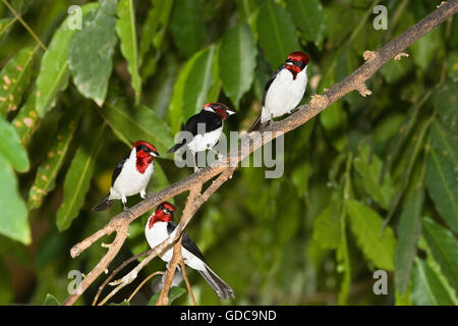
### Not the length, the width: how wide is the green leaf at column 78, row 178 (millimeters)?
33 mm

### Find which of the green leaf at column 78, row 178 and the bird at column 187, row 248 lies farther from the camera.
the green leaf

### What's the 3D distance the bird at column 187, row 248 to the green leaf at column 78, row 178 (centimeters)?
30.9 cm

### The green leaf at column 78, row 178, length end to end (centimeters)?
15.4 cm

